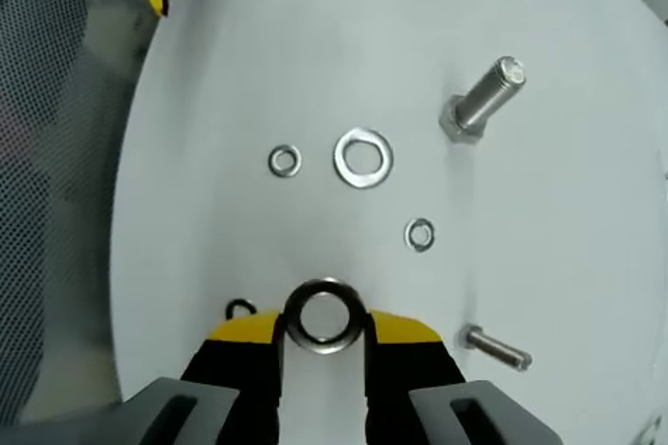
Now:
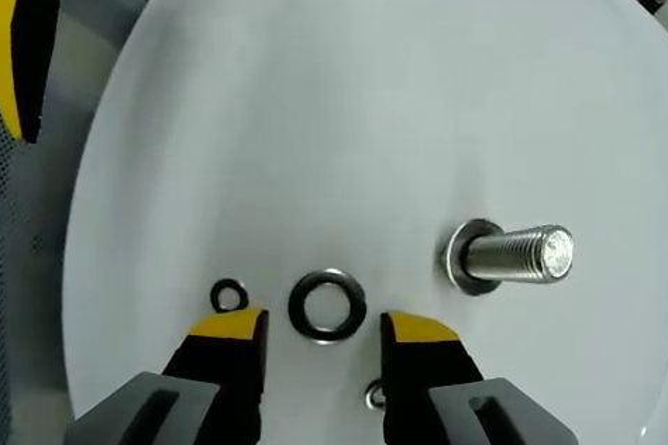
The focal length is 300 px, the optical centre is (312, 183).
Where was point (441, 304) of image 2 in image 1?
[449, 156]
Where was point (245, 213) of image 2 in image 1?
[293, 99]
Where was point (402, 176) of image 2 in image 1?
[403, 70]
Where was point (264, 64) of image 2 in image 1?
[292, 7]
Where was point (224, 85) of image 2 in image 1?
[263, 21]
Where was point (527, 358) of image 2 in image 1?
[530, 210]
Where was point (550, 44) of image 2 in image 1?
out of view
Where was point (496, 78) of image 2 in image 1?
[462, 12]
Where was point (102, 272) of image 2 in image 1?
[162, 169]
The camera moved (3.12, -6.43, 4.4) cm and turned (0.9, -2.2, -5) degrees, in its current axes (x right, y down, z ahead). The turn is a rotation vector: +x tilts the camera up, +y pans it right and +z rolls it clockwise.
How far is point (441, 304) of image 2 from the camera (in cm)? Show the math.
Match in image 1: (449, 156)
Lens distortion: too large to triangulate
Depth ≈ 12.5 cm
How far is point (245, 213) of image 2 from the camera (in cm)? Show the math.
Match in image 1: (293, 99)
Lens distortion: small
Corrected for the turn = (293, 99) rotated by (-0.9, 2.2, 5) degrees = (312, 103)
Shift in y = 103 - 213 = -110 px
Pixels from centre = 103 - 183 = -80 px
Depth = (focal length × move down - pixels from centre × move ahead) / shift = (300 × (-6.43) - (-80) × 4.4) / (-110) = (-1929 - (-352)) / (-110) = -1577 / (-110) = 14.3 cm
